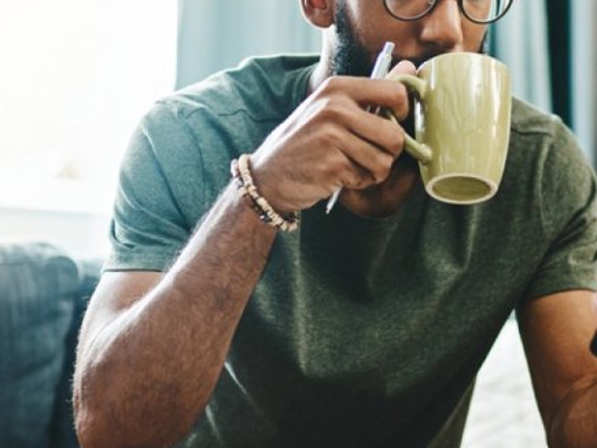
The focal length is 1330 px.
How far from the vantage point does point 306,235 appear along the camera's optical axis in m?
1.48

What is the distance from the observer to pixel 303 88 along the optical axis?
1587 mm

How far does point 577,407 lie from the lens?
4.37 ft

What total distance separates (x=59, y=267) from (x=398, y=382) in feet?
3.15

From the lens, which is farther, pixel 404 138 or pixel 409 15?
pixel 409 15

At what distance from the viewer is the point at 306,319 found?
1.43 metres

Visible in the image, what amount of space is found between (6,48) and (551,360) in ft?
6.43

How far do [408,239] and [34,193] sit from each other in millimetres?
1712

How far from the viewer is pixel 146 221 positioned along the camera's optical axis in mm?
1439

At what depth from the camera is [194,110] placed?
154 centimetres

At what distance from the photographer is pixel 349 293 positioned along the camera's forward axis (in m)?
1.46

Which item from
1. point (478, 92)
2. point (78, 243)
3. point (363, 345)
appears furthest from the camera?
point (78, 243)

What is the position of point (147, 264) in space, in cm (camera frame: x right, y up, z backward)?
(-16, -4, -141)

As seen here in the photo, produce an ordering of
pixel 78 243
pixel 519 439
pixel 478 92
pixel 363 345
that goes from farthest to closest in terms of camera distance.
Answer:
pixel 78 243 → pixel 519 439 → pixel 363 345 → pixel 478 92

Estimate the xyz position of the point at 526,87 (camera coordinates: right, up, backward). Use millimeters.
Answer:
(554, 332, -3227)

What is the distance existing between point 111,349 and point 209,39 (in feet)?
5.08

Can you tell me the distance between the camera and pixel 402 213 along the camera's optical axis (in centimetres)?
149

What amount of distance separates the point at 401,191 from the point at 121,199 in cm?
31

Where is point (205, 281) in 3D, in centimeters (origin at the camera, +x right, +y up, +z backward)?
(-9, -5, -126)

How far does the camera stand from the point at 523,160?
153 cm

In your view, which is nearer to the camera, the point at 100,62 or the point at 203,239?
the point at 203,239

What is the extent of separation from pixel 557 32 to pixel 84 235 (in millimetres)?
1326

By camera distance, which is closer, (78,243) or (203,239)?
(203,239)
